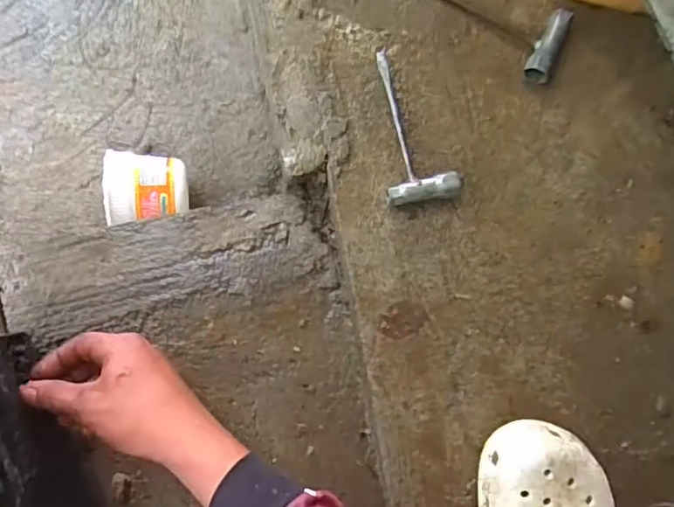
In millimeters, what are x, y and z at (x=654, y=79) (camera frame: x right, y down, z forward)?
(308, -168, 535)

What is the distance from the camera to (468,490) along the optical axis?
0.478 metres

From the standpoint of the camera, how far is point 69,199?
64.2 centimetres

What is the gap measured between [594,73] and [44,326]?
1.844 ft

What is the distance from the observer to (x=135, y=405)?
37.9 cm

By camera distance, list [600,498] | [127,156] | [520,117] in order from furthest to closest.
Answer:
[127,156], [520,117], [600,498]

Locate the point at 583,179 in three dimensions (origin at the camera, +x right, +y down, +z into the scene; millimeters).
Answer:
(231, -69, 516)

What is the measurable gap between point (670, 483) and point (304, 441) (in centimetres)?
33.7

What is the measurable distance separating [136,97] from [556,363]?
546 millimetres

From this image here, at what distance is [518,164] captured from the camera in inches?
19.99

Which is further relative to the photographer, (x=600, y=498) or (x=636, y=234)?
(x=636, y=234)

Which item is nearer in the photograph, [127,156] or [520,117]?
[520,117]

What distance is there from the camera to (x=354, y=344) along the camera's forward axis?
51.2 centimetres

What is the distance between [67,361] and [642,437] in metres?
0.503

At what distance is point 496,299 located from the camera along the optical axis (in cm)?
49.7

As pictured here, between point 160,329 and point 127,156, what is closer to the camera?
point 160,329

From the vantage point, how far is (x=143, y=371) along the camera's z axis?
15.38 inches

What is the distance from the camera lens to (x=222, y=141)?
0.661m

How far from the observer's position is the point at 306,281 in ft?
1.691

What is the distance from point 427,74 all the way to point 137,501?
1.516ft

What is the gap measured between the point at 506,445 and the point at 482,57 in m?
0.347

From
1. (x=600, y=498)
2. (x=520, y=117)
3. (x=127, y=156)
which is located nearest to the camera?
(x=600, y=498)

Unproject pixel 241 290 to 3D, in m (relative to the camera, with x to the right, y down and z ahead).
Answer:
(-0.088, 0.034, 0.508)
